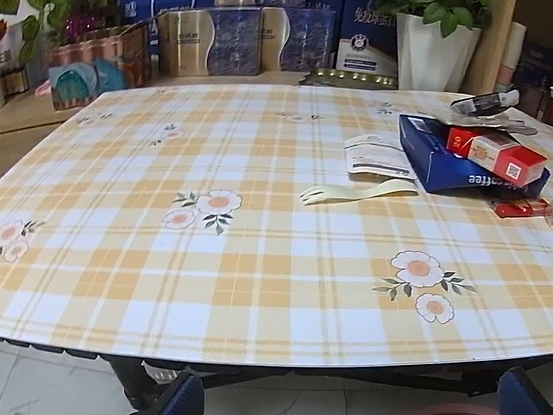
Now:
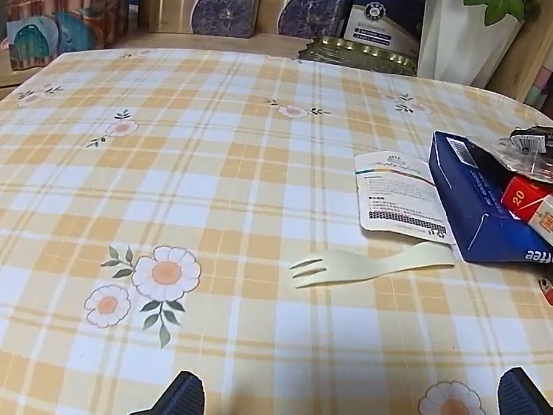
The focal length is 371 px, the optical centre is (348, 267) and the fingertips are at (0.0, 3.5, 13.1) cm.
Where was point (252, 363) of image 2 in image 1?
[277, 240]
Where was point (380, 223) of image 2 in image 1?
[360, 169]
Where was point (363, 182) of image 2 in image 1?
[349, 151]
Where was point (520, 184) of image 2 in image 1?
[457, 132]
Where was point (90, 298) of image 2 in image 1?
[167, 217]
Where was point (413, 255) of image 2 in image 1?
[385, 186]
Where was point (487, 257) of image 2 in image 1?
[442, 185]
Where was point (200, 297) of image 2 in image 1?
[242, 211]
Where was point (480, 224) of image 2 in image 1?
[430, 160]
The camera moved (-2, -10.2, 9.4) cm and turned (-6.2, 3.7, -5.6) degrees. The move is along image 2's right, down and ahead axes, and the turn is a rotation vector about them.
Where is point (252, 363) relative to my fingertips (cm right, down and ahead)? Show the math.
In image 1: (277, 240)
Lens distortion: small
With the camera's turn undone = (277, 240) rotated by (6.2, -3.7, 5.6) degrees = (256, 190)
Shift in y = 190 - 363 = -173 px
Pixels from centre = 190 - 267 = -77 px
Depth = (focal length * move down - pixels from centre * move ahead) / shift = (371 * (-10.2) - (-77) * 9.4) / (-173) = (-3784.2 - (-723.8)) / (-173) = -3060.4 / (-173) = 17.7 cm
Right of the camera: about -4.8 cm
Down from the camera: about 4.9 cm
Offset = (right, down, depth) - fingertips = (-4.8, 4.9, 17.7) - (0.0, 3.5, 13.1) = (-4.8, 1.4, 4.6) cm
Between the fingers? no
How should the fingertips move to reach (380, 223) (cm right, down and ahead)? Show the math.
In image 1: (360, 169)
Lens distortion: small
With the camera's turn undone = (360, 169) rotated by (6.2, -3.7, 5.6) degrees = (348, 125)
Shift in y = 125 - 223 = -98 px
Pixels from centre = 125 - 267 = -142 px
Depth = (focal length * move down - pixels from centre * move ahead) / shift = (371 * (-10.2) - (-142) * 9.4) / (-98) = (-3784.2 - (-1334.8)) / (-98) = -2449.4 / (-98) = 25.0 cm
Right of the camera = (x - centre x) * depth / focal length = (380 - 348) * 25.0 / 371 = 2.2 cm
Down from the camera = (y - centre y) * depth / focal length = (223 - 267) * 25.0 / 371 = -3.0 cm
Offset = (right, down, depth) - fingertips = (2.2, -3.0, 25.0) - (0.0, 3.5, 13.1) = (2.2, -6.5, 11.9) cm
Between the fingers? no
